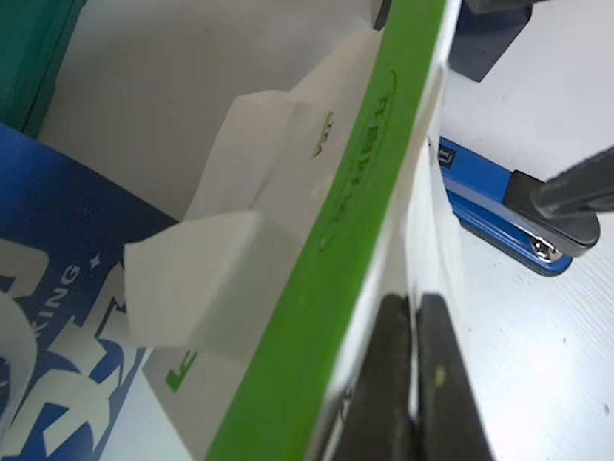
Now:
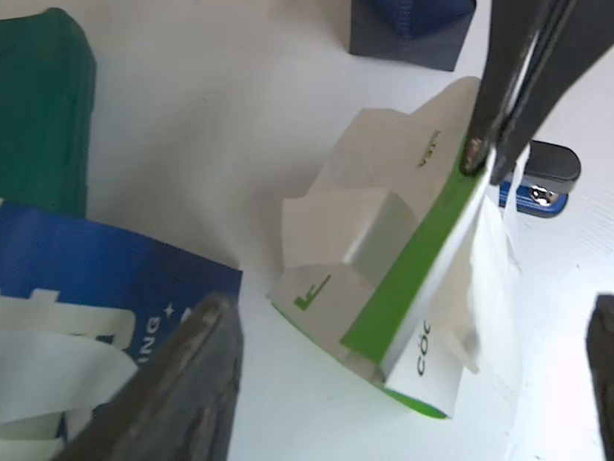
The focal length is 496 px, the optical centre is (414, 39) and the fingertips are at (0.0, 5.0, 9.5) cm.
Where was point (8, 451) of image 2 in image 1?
out of view
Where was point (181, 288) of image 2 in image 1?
[114, 238]
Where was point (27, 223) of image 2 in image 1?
out of view
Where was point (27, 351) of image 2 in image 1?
out of view
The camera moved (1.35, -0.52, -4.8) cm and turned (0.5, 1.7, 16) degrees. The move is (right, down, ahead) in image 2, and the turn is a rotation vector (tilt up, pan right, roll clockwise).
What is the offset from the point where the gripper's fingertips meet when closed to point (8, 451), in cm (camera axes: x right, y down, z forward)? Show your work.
Same point in image 1: out of view, so can't triangulate
Depth ~ 17.3 cm
Right of the camera ~ -14.2 cm
Down from the camera ~ 13.5 cm
From the fingertips = (right, down, depth) - fingertips = (-14.2, 13.5, 17.3) - (0.0, 5.0, 9.5) = (-14.2, 8.5, 7.8) cm
Would closing now pinch that exact spot? no
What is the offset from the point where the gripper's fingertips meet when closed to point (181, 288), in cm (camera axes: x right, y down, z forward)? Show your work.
Same point in image 1: (114, 238)
Lens distortion: small, but non-square pixels can throw off triangulation
Depth ~ 25.9 cm
Right of the camera ~ -12.2 cm
Down from the camera ~ 12.2 cm
From the fingertips = (right, down, depth) - fingertips = (-12.2, 12.2, 25.9) - (0.0, 5.0, 9.5) = (-12.2, 7.2, 16.4) cm
Would closing now pinch that exact spot? no
